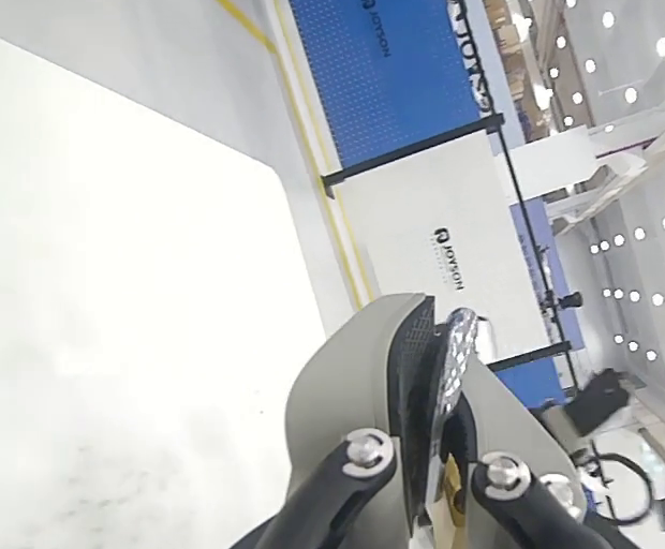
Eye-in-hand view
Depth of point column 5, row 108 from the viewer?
The image puts point column 5, row 108 at a depth of 35 cm.
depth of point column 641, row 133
The range from the camera to point column 641, row 133 is 552 cm.
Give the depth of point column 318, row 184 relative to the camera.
Point column 318, row 184 has a depth from the camera of 336 cm.
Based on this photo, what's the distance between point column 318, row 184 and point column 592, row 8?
A straight line from point column 318, row 184 to point column 592, row 8 would be 530 cm long.
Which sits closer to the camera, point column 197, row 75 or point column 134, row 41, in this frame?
Depth-wise, of point column 197, row 75 and point column 134, row 41, the nearer is point column 134, row 41.
